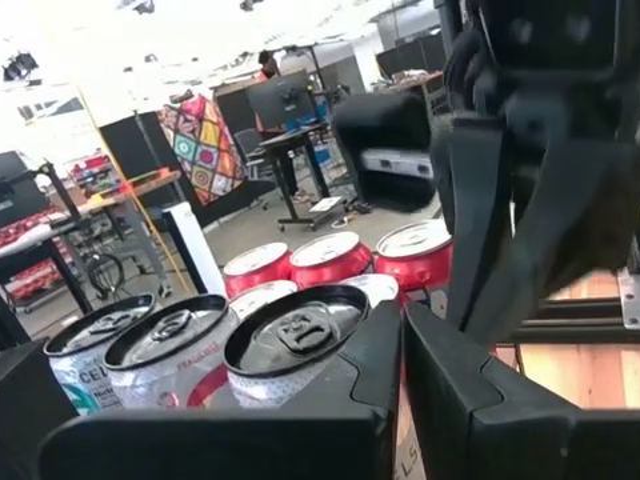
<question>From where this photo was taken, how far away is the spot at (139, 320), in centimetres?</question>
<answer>21.4 centimetres</answer>
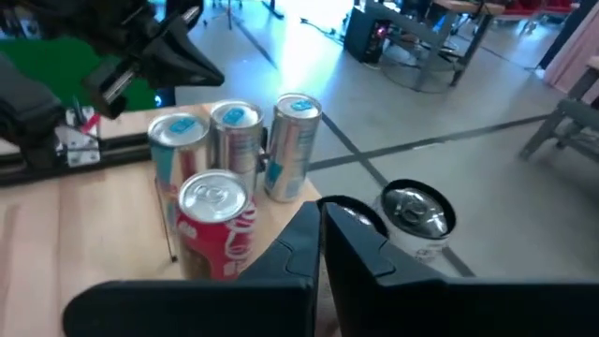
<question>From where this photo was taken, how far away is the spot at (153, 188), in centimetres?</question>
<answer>57.7 centimetres</answer>
